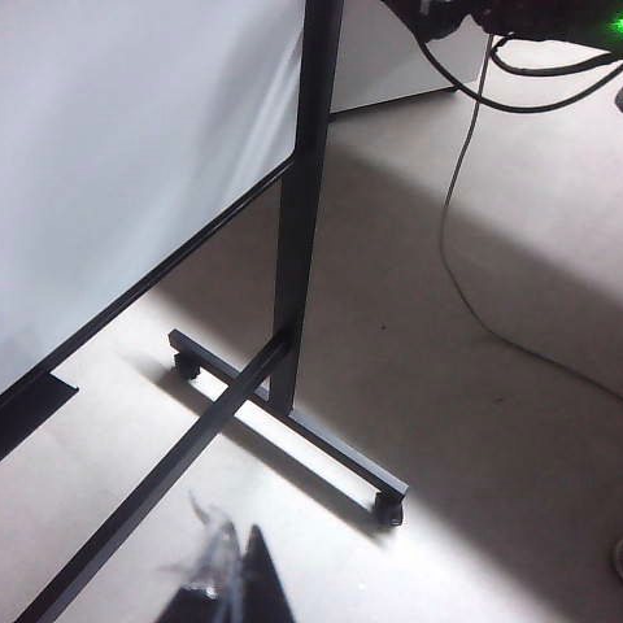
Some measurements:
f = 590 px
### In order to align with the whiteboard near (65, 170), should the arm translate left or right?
From what I can see, left.

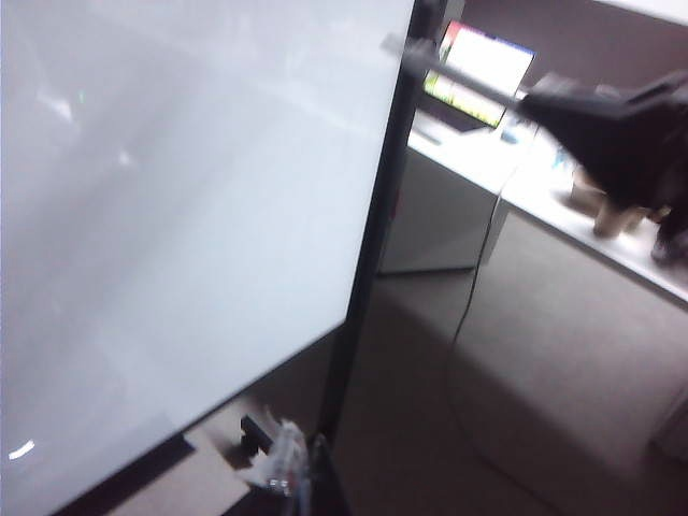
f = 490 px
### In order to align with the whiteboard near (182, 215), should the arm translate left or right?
From what I can see, left.

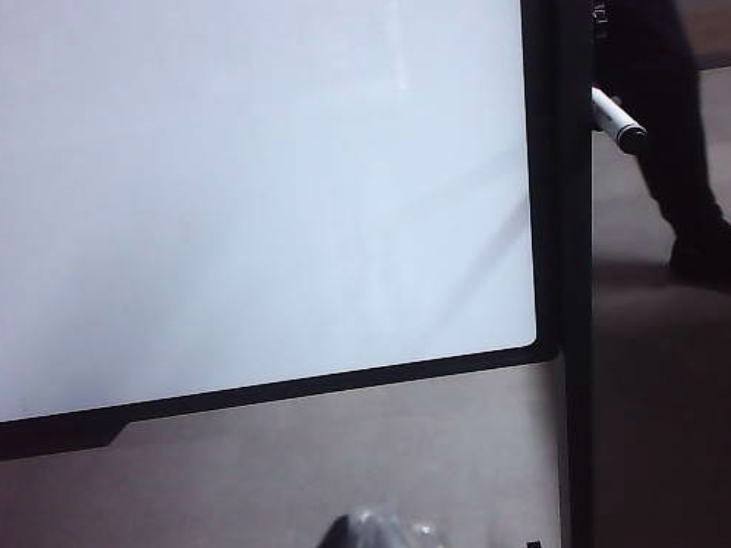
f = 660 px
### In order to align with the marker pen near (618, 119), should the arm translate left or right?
From what I can see, right.

